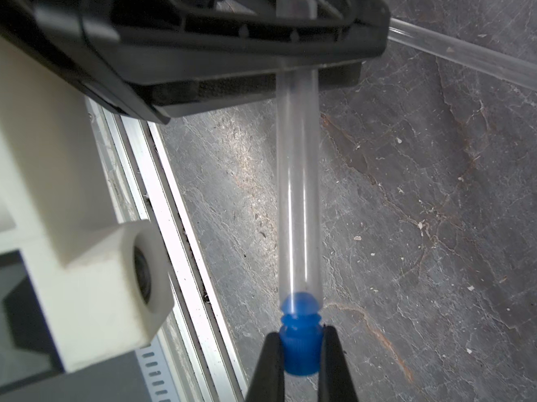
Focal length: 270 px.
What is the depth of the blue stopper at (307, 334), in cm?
8.6
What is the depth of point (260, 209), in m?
0.273
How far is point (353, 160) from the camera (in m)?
0.248
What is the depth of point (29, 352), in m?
0.065
